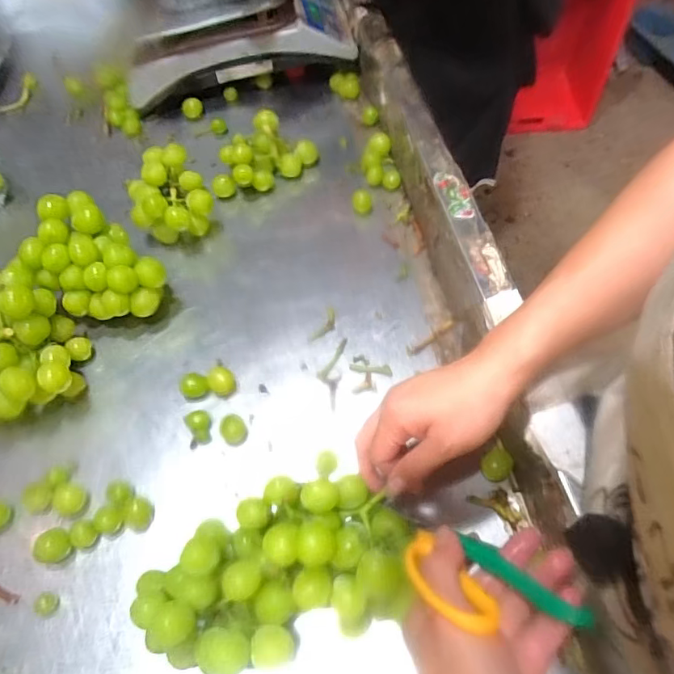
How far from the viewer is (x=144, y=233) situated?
577 millimetres

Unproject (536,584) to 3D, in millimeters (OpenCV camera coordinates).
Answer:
(105, 131, 264)

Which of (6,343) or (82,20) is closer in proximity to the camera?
(6,343)

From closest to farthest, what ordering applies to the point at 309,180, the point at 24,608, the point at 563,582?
1. the point at 563,582
2. the point at 24,608
3. the point at 309,180

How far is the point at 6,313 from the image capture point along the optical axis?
1.471 feet

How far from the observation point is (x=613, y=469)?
0.924ft

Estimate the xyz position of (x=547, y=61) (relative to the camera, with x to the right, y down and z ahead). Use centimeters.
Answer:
(69.8, -91.3, 165.3)

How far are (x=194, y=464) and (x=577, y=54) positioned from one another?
5.988 ft

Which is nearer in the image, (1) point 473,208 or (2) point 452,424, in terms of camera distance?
(2) point 452,424

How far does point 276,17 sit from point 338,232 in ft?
1.007

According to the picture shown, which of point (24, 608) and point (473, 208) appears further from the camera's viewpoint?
point (473, 208)

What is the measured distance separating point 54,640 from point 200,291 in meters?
0.344

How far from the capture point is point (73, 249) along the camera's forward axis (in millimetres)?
477

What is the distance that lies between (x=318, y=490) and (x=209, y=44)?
0.599 m

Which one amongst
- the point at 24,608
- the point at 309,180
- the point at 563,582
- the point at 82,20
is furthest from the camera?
the point at 82,20

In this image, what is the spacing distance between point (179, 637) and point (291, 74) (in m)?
0.700

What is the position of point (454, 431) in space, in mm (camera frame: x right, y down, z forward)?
(77, 62, 328)

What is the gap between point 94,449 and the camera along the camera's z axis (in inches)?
18.87

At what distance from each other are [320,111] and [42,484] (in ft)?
1.900

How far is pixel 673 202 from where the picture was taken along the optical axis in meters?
0.310

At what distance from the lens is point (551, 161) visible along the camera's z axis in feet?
5.833

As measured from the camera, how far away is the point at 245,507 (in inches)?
14.37

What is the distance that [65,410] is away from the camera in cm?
49.6
